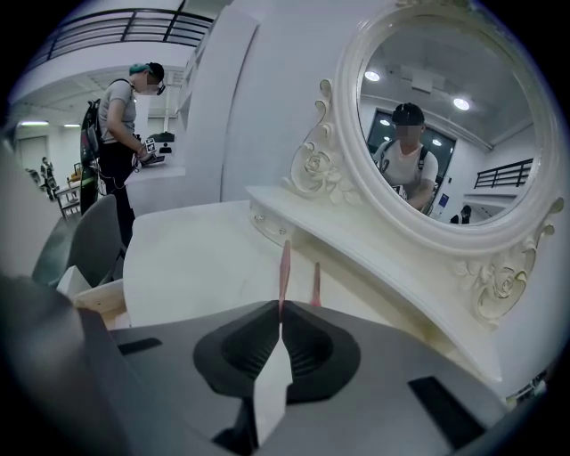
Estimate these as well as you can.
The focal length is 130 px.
If you stretched a string from the point at column 403, row 269 straight to the point at column 188, row 303, how long would it be? I need it in m. Just the number.
Answer:
0.344
How far is the point at column 179, row 216 to the point at column 256, row 176? I need it in m. Just the number.
Answer:
0.384
What is the Euclidean distance between the point at column 175, row 141 and the point at column 274, row 271? I need it in m. Just the number.
Answer:
1.566
Distance of the point at column 188, row 303 from the lens? I need it in m. Just the number.
Answer:
0.154
How far does the camera sit from the point at column 403, row 269? I need it in m. Just the number.
Answer:
0.183
So how far away from us is the point at column 175, row 141 in this picture? I need it in m. Just the number.
Answer:
0.941
